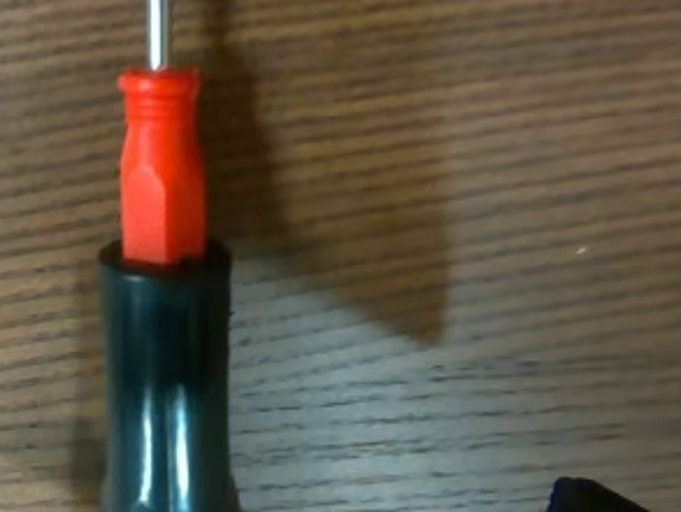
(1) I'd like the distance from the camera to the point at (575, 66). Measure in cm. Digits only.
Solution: 11.3
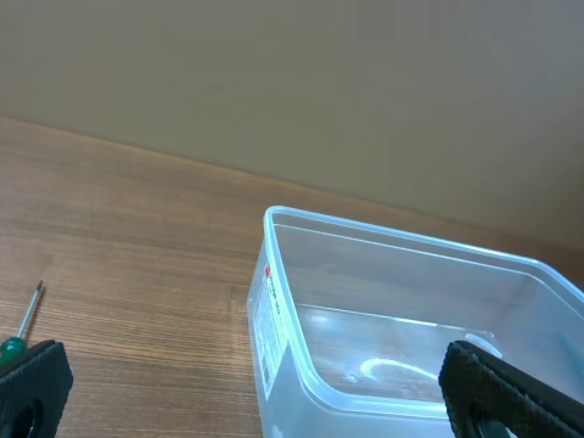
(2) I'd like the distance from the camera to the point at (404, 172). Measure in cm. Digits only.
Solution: 68.0
